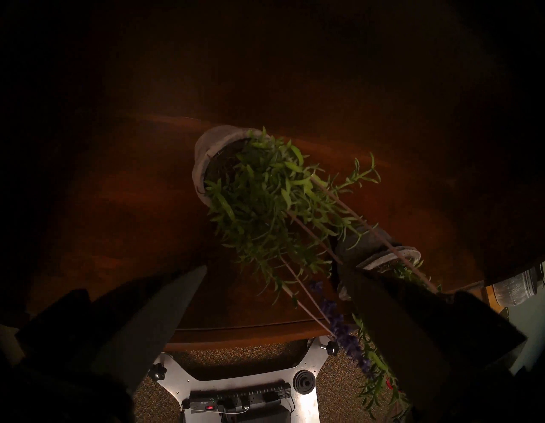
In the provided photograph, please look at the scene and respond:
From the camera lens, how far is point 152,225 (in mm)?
215

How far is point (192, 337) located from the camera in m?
0.185

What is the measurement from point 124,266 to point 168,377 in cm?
71.6

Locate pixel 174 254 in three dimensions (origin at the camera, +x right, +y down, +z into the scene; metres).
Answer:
(-0.101, 0.046, 0.210)

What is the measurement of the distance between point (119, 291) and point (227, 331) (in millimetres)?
154

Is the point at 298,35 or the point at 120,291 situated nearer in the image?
the point at 120,291

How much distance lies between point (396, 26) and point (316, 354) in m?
1.053

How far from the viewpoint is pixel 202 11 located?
0.179m

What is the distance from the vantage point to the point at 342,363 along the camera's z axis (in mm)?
922

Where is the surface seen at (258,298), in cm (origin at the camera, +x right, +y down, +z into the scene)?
(-1.4, 9.5, 22.0)

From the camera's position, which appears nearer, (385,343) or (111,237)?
(385,343)

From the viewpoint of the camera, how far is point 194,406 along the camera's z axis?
1.895ft

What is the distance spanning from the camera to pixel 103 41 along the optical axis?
17.8cm

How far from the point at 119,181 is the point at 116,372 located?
23.3 cm

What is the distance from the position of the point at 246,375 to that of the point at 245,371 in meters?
0.081

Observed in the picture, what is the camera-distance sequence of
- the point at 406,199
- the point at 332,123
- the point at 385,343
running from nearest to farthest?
the point at 385,343 → the point at 332,123 → the point at 406,199

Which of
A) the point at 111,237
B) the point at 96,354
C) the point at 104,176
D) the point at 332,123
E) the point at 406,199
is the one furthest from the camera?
the point at 406,199

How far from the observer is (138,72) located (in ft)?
0.747

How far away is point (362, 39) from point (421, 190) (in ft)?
1.196

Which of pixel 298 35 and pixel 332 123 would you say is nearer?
pixel 298 35

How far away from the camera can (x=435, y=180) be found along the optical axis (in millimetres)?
495

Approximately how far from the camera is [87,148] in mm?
225

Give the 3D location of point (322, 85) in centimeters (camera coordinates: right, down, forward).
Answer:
(7.1, -17.4, 27.5)
